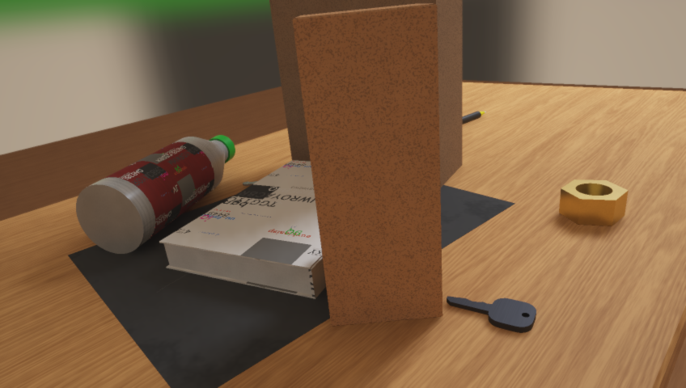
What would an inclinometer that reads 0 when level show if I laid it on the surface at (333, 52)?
90°.
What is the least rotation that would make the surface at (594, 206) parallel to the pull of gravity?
0°.
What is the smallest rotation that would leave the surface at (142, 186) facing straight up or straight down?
47°.
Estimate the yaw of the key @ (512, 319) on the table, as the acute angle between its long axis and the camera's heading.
57°.
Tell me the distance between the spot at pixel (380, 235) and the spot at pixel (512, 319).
8 centimeters.
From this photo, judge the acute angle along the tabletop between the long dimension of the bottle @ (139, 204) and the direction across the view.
76°.
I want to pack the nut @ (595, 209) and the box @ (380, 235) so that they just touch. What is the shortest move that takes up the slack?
13 centimeters.
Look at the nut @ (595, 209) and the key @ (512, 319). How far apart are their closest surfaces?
12 centimeters.
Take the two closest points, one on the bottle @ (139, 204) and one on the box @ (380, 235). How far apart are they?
15 centimeters.
